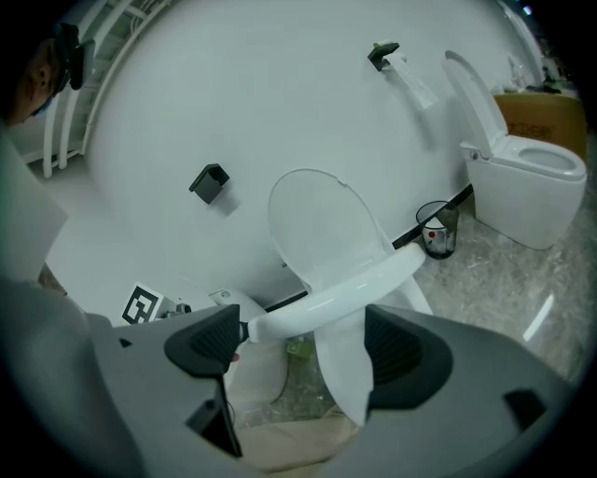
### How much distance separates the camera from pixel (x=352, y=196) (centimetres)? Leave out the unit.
41.8

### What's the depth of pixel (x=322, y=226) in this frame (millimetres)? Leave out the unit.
469

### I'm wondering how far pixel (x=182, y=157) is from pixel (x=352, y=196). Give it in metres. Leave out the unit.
0.887

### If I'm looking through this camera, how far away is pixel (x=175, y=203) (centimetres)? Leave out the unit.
71.5

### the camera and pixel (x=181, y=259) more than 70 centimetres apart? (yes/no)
Yes

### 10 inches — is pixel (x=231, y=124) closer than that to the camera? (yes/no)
No

